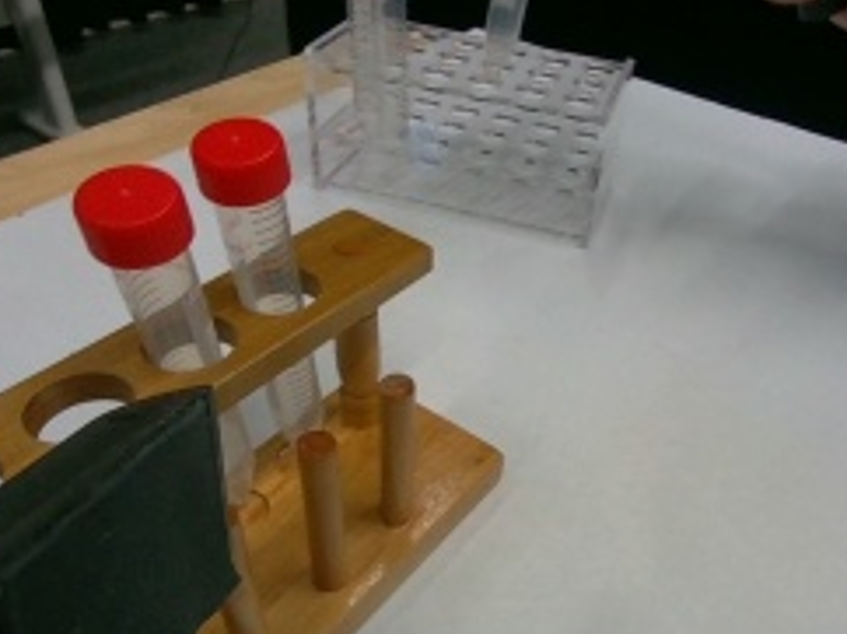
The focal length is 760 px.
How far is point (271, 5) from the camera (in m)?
2.426
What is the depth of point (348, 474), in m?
0.253
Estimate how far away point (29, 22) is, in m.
1.472
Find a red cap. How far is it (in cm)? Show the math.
Location: (239, 159)
Edges: (194, 162), (288, 162)
Size in pixels = 288 - 194 = 94 px
Actual size ≈ 2.0 cm
Distance = focal length * actual size / size in pixels = 760 * 2.0 / 94 = 16.2 cm
